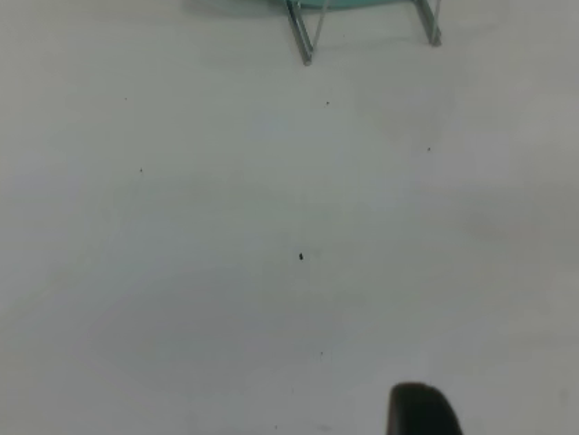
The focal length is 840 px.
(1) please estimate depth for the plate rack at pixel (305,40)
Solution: 56.0 centimetres
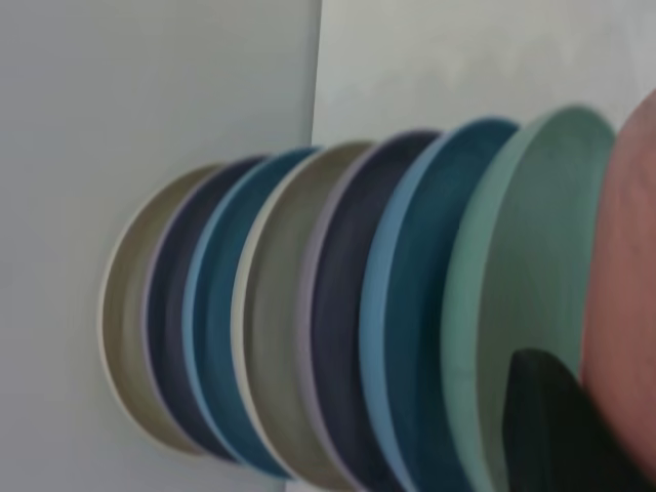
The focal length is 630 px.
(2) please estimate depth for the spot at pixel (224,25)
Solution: 52.2 centimetres
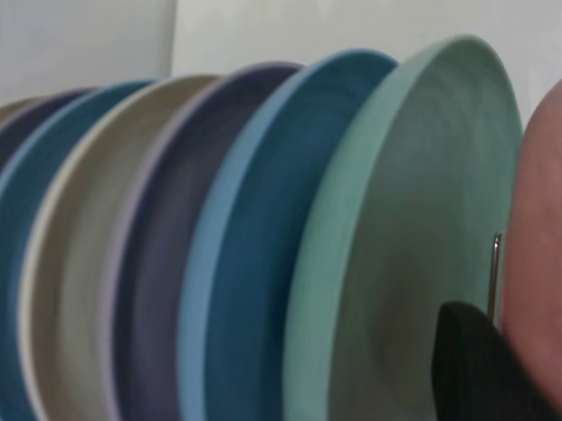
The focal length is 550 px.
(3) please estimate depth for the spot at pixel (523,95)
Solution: 30.6 centimetres
